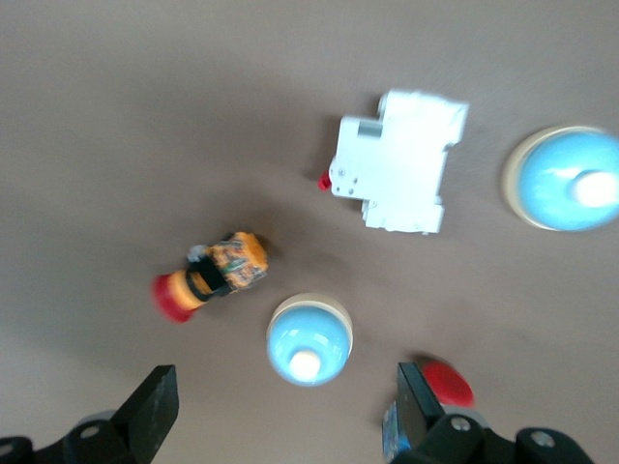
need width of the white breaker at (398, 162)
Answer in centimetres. 6.1
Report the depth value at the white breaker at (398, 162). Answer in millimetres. 211
